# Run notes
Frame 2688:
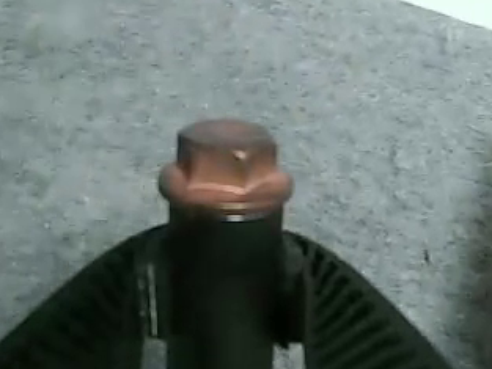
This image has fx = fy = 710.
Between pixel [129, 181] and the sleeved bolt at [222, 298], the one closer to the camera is the sleeved bolt at [222, 298].
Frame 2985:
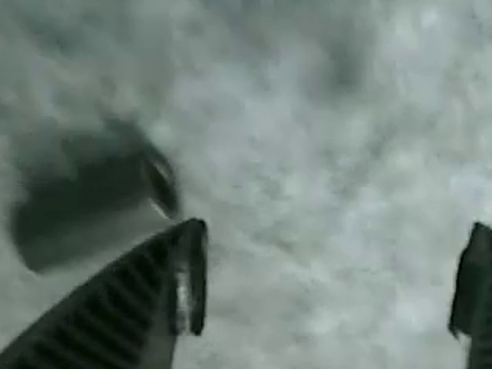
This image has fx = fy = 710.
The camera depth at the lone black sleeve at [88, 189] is 17.0 cm.
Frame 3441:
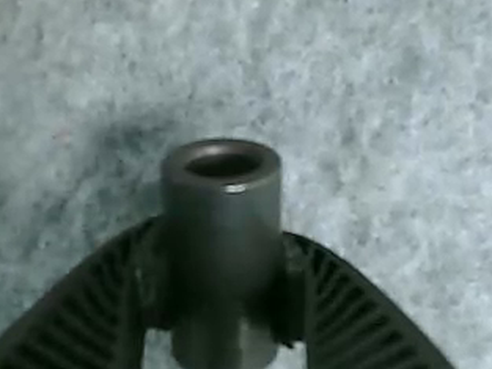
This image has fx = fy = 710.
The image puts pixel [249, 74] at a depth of 14.8 cm.
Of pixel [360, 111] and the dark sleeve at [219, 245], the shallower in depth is the dark sleeve at [219, 245].
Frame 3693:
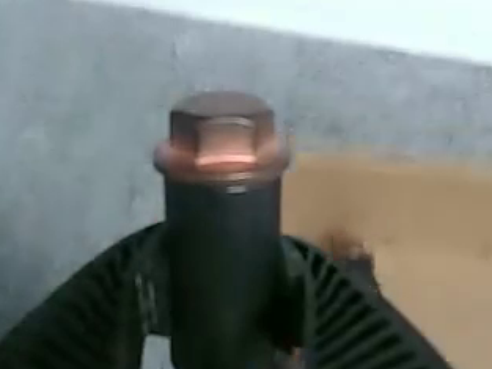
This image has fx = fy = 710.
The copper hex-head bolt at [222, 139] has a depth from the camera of 10.6 cm.
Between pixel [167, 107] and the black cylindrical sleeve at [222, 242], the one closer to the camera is the black cylindrical sleeve at [222, 242].
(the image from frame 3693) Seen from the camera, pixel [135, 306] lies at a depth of 11.1 cm.
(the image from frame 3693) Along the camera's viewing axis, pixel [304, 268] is 12.1 cm out.
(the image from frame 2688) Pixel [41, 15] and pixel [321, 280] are 32.2 cm apart.
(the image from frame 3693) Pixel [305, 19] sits 42.7 cm from the camera.
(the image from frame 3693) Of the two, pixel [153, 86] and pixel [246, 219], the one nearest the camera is pixel [246, 219].
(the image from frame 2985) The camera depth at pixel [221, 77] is 16.1 cm.
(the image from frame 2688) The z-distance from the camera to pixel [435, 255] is 28.5 cm.
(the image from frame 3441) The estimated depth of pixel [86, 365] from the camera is 9.5 cm.
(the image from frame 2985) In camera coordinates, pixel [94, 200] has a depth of 16.8 cm.
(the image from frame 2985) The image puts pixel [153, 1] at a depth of 15.8 cm.
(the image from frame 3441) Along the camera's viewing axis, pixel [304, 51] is 14.7 cm out.
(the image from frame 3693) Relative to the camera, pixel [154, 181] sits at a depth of 35.0 cm.
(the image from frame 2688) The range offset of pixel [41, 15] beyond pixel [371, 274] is 12.0 cm.
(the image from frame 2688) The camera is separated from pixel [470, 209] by 30.8 cm.
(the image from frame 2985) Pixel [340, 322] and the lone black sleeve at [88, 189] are 6.9 cm apart.
